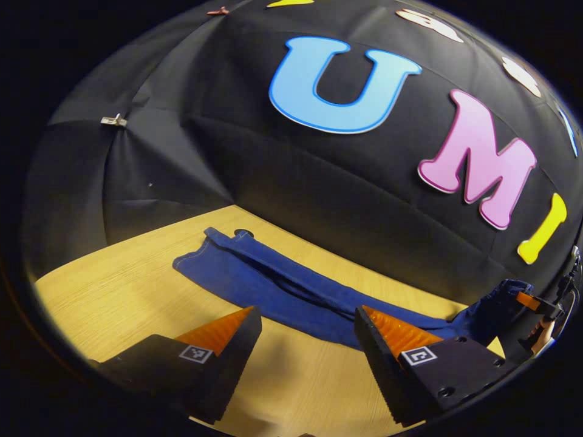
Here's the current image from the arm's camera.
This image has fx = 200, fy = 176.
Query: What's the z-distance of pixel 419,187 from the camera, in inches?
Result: Depth: 14.7 inches.
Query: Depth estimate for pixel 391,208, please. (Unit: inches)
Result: I'd estimate 16.9 inches.
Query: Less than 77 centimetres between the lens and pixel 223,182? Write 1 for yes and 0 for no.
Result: 1
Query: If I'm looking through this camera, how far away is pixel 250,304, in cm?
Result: 31.5 centimetres, roughly.
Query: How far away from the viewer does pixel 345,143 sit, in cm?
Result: 38.6 centimetres from the camera.
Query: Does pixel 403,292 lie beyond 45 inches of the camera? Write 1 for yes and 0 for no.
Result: 0
